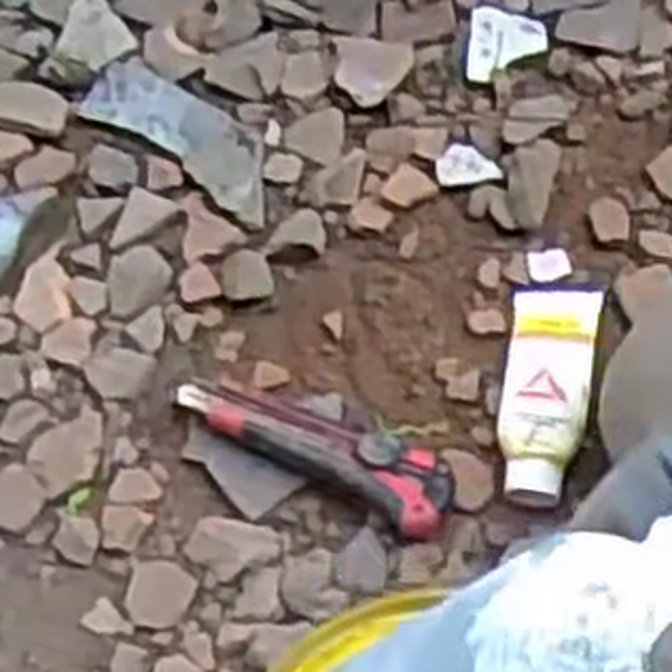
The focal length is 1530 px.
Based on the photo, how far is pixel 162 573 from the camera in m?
0.759

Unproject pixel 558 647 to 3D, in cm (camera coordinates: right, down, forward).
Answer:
(5.4, 7.5, 37.0)

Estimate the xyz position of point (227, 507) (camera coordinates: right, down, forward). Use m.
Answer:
(-0.052, 0.084, 0.768)

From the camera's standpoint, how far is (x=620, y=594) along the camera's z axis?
37.4 centimetres

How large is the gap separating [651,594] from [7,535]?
0.472 metres

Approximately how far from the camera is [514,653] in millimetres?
372

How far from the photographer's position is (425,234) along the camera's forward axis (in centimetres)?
81.0

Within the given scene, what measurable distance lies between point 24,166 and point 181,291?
0.124m

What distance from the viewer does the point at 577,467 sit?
73.1 centimetres

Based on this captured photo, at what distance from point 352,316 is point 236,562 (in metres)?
0.142

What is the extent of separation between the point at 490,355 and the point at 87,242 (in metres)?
0.231

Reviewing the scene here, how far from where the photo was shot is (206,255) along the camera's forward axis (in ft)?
2.696

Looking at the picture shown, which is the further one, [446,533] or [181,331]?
[181,331]

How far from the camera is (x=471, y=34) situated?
2.760ft

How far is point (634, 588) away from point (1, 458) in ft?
1.597

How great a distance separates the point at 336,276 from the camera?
2.664 ft

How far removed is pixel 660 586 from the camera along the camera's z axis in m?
0.373

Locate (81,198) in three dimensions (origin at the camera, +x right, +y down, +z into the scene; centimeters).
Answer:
(-13.8, -7.6, 85.4)
